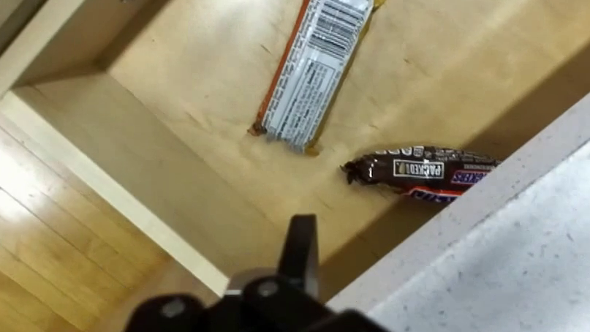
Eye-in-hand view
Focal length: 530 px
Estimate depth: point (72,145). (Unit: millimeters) 289
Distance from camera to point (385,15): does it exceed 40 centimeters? No.
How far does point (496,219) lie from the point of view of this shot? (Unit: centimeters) 20.5
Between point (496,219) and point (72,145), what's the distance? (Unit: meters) 0.213
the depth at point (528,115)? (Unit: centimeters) 33.8
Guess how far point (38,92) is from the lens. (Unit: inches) 11.7
